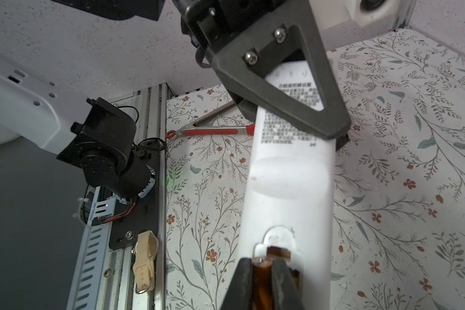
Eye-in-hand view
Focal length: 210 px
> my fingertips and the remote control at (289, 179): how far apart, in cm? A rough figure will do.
4 cm
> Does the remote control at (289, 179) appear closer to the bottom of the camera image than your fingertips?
no
